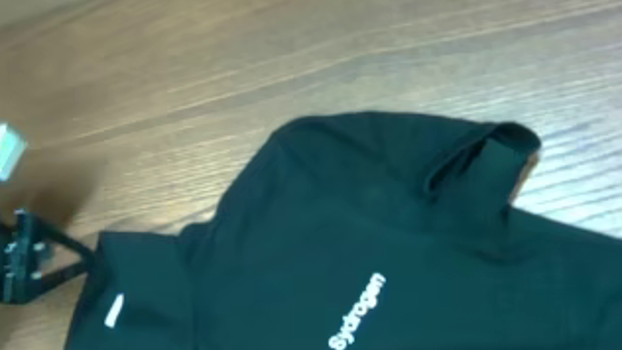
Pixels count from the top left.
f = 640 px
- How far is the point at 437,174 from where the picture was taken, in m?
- Approx. 0.484 m.
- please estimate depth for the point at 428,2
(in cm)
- Approx. 55.9 cm.
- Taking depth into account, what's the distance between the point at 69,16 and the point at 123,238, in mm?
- Approx. 267 mm.
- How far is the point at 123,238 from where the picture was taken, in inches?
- Approx. 21.2 in.
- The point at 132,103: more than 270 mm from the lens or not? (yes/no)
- Yes.
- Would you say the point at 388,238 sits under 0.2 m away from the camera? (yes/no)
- No.
